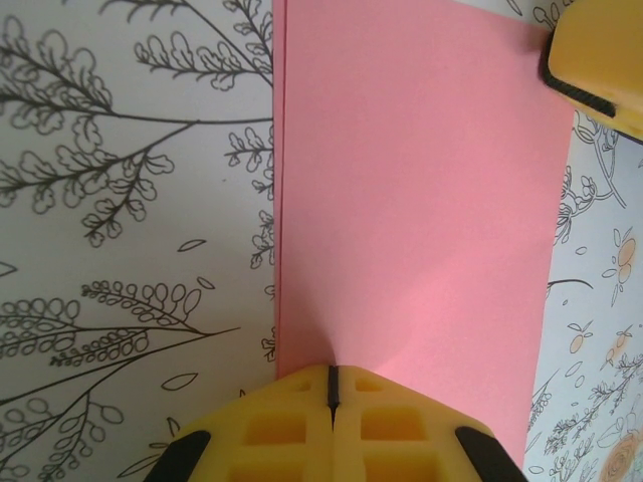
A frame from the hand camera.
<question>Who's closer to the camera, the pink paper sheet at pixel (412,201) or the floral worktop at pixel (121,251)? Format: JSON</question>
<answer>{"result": "floral worktop"}</answer>
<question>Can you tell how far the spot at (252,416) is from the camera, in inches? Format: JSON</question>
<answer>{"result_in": 2.7}</answer>
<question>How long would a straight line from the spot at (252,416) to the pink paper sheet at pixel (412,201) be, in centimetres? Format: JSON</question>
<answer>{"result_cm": 5.8}</answer>
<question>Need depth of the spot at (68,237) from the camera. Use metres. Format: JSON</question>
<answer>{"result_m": 0.061}</answer>
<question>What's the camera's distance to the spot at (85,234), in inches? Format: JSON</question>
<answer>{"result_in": 2.4}</answer>
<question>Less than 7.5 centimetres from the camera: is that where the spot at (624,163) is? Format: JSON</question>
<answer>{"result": false}</answer>
